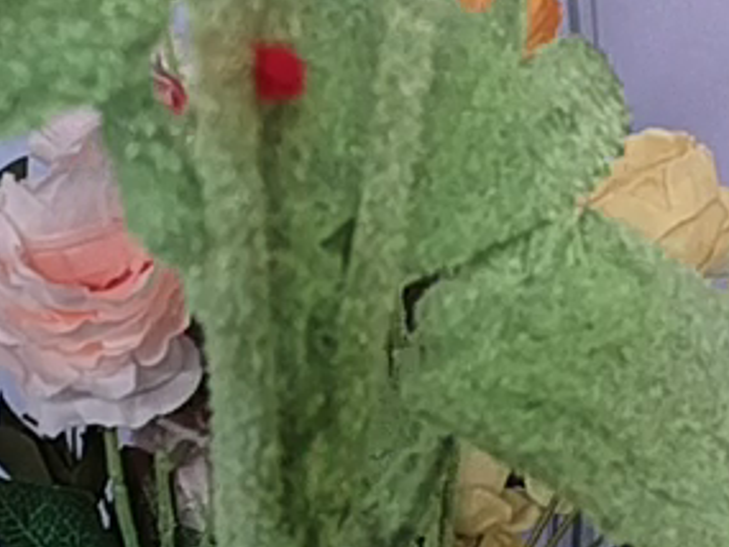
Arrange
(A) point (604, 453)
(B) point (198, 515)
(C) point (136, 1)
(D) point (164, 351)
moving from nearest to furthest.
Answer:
(C) point (136, 1) < (A) point (604, 453) < (D) point (164, 351) < (B) point (198, 515)

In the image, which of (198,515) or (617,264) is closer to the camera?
(617,264)

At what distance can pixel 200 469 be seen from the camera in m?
0.230

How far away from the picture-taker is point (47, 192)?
7.56 inches

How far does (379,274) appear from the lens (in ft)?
0.210

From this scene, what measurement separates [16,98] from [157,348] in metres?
0.146

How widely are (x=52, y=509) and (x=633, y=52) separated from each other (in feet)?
1.375

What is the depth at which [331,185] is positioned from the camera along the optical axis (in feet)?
0.199

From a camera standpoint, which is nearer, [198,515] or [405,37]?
[405,37]

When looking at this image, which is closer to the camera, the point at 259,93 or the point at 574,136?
the point at 259,93

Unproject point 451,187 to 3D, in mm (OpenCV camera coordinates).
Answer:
(7, -7, 73)

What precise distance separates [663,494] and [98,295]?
0.144 m

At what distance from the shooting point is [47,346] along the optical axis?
0.186m

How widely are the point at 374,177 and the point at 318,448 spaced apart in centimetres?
2.1

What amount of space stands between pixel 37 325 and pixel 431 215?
5.54 inches

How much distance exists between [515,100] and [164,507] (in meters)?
0.186

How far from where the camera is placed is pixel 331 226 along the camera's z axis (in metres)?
0.062

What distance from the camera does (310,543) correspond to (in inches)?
2.72

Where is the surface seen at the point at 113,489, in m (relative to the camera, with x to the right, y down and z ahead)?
(-0.067, 0.058, 0.223)

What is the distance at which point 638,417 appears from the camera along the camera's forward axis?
72 millimetres

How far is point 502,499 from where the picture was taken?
0.839 feet

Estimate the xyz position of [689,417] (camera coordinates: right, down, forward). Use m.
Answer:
(0.029, 0.012, 0.073)

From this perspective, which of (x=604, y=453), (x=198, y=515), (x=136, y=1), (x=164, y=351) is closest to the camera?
(x=136, y=1)
